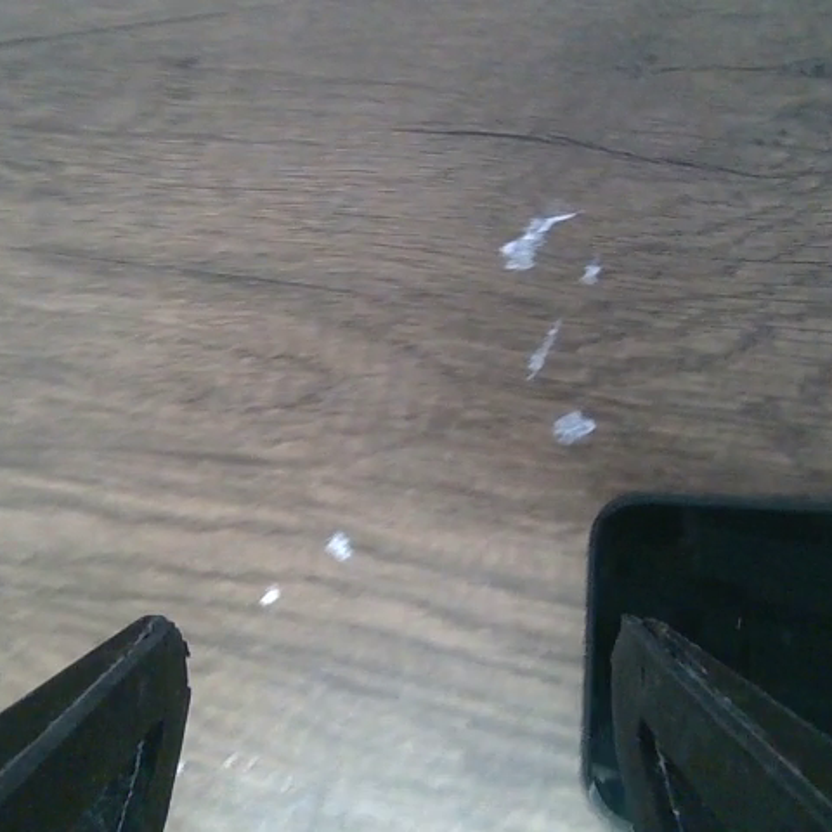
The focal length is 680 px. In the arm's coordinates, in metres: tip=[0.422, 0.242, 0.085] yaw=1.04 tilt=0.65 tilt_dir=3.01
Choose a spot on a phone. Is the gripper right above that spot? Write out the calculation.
Phone: pixel (773, 607)
Going straight down, the gripper lands at: (478, 604)
Offset right in the image: about 0.061 m
Offset up in the image: about 0.002 m
Image right, in the arm's axes = (cos(yaw), sin(yaw)) = (cos(1.04), sin(1.04)) = (0.506, 0.862)
Image up, in the arm's axes = (-sin(yaw), cos(yaw)) = (-0.862, 0.506)
Move = offset right * image right + offset up * image up = 0.061 * (0.506, 0.862) + 0.002 * (-0.862, 0.506) = (0.029, 0.054) m
Target = tip + move = (0.422, 0.242) + (0.029, 0.054) = (0.451, 0.296) m
Distance to move = sqrt(0.029^2 + 0.054^2) = 0.061 m
Lined up (within 0.02 m)? 0.061 >= 0.02, so no
